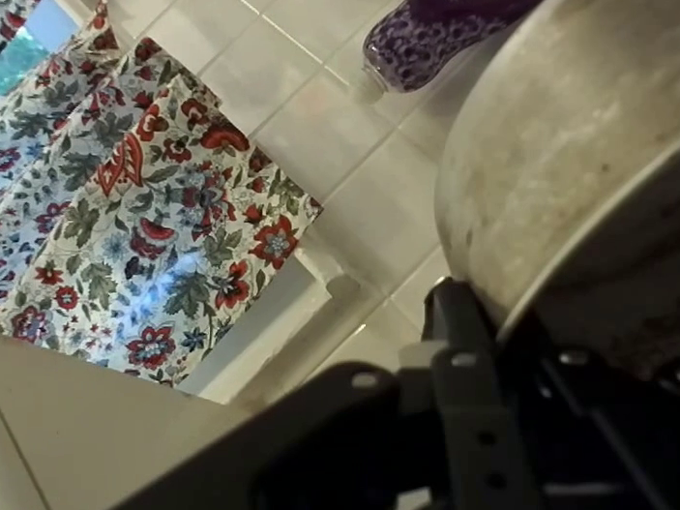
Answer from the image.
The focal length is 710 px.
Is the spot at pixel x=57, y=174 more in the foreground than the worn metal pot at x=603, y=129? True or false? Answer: false
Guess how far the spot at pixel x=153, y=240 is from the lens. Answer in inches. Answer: 23.4 in, roughly.
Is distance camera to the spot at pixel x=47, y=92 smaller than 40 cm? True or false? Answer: false
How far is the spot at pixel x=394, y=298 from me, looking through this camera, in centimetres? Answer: It's roughly 57.3 cm from the lens.
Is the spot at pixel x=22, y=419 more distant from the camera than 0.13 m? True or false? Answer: true
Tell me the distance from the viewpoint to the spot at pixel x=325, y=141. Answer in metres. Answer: Roughly 0.653 m.
